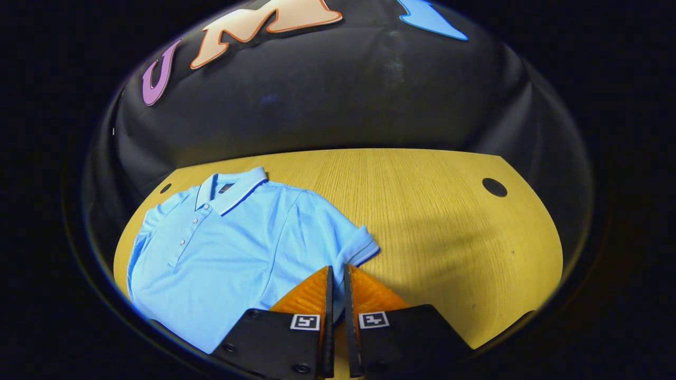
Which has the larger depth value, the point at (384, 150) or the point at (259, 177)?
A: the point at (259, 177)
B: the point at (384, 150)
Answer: B: the point at (384, 150)
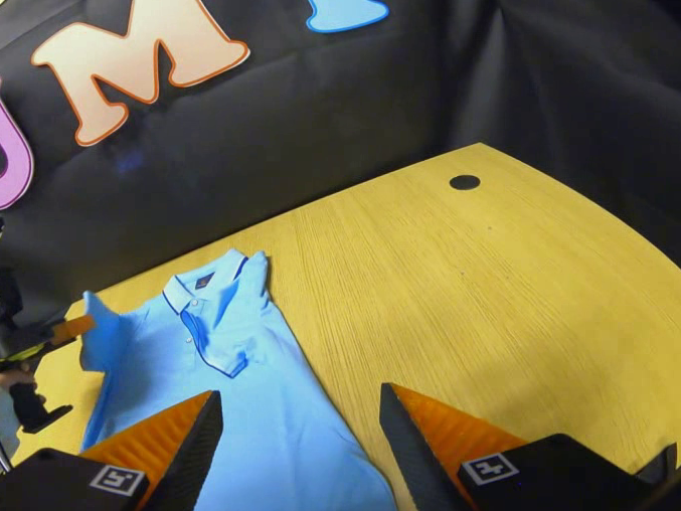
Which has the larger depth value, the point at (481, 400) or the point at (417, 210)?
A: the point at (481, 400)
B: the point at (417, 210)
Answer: B: the point at (417, 210)
